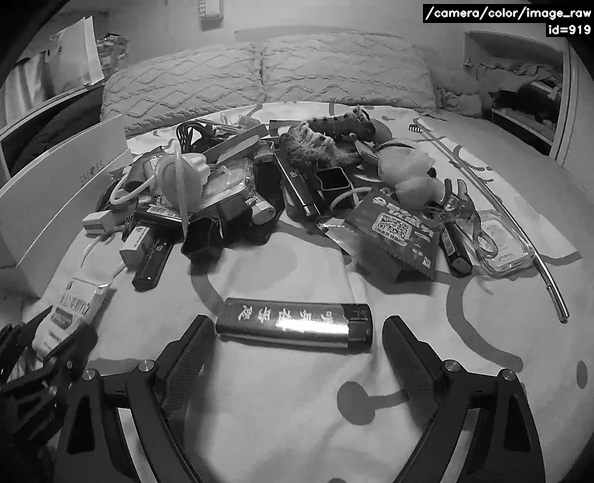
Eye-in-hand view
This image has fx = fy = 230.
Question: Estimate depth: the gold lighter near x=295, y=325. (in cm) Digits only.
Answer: 10.4

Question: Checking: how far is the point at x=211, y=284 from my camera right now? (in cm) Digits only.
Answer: 13.8

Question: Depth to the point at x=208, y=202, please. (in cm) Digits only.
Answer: 18.4

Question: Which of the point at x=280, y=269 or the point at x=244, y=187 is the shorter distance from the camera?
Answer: point at x=280, y=269

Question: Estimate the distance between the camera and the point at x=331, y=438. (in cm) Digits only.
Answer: 6.9

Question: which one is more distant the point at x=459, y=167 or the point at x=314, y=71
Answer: point at x=314, y=71

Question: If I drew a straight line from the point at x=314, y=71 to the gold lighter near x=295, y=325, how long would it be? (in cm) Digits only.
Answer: 81.8

